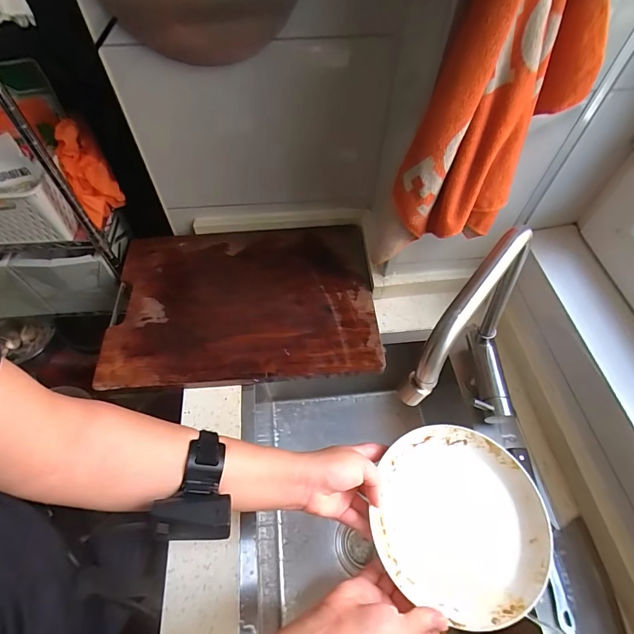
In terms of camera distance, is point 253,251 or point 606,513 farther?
point 253,251

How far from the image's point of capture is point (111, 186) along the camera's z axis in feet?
2.20

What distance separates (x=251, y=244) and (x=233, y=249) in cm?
3.8

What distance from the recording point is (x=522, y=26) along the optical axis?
34.6 cm

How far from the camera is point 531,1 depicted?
330 mm

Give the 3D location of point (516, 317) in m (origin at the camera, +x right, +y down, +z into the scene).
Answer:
(0.344, 0.001, 0.651)

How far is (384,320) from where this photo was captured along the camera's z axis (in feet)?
2.34

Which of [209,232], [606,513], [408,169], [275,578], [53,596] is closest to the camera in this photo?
[53,596]

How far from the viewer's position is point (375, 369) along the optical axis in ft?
2.09

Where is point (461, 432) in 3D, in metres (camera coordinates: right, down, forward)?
(0.185, 0.147, 0.487)

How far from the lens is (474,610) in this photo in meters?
0.41

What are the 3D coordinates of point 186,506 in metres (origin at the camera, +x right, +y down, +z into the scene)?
(-0.117, 0.169, 0.337)

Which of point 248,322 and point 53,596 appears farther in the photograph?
point 248,322

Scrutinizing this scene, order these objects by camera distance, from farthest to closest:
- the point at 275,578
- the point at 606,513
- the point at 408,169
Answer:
1. the point at 275,578
2. the point at 606,513
3. the point at 408,169

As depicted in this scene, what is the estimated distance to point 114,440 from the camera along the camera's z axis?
34.2 centimetres

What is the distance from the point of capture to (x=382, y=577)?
0.43 metres

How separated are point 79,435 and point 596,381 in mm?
675

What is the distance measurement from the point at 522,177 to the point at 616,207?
0.14m

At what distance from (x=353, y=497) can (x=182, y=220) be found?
62.6 cm

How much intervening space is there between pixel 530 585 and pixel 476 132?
0.50m

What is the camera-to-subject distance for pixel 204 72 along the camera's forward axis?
0.58 m

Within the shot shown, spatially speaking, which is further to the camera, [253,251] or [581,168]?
[253,251]

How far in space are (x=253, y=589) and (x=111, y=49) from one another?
2.748 feet
